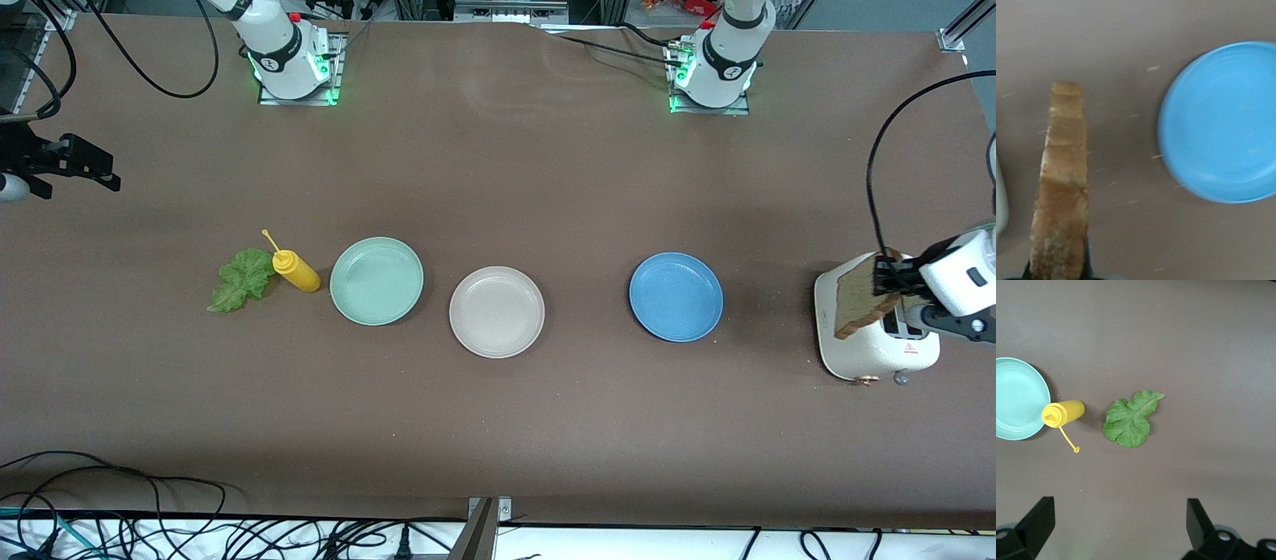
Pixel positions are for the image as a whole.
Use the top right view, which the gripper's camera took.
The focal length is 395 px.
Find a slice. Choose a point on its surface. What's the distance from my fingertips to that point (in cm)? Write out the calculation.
Where the fingertips would meet: at (1062, 256), depth ≈ 16.4 cm
Slice: at (1064, 185), depth ≈ 13.6 cm
Forward = object depth - fingertip depth = 13.6 - 16.4 = -2.8 cm
Right of the fingertips ≈ 0.3 cm
Down from the fingertips ≈ -3.6 cm
Total distance = sqrt(forward^2 + right^2 + down^2) = sqrt((-2.8)^2 + 0.3^2 + (-3.6)^2) = 4.6 cm
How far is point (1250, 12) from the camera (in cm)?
46.2
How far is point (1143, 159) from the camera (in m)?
0.496
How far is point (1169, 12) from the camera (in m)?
0.459
